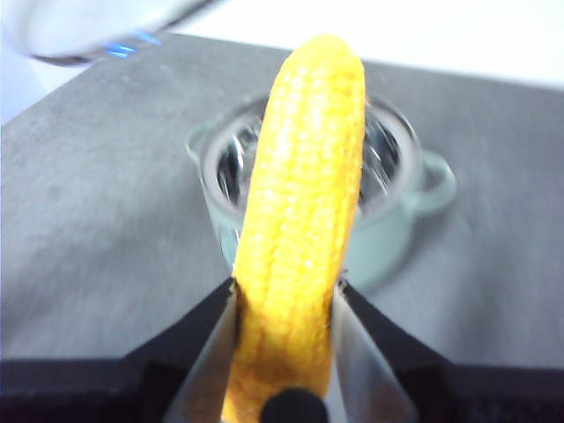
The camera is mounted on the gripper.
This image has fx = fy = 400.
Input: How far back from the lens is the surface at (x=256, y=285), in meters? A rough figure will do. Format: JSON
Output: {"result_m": 0.12}
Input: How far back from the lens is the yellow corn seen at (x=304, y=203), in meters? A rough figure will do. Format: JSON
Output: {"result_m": 0.11}
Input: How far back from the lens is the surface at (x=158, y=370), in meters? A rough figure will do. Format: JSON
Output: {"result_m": 0.06}
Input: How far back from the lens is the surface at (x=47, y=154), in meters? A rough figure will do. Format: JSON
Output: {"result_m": 0.70}
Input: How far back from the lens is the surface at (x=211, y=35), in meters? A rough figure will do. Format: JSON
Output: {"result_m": 0.95}
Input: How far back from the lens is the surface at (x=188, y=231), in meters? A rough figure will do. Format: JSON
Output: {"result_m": 0.55}
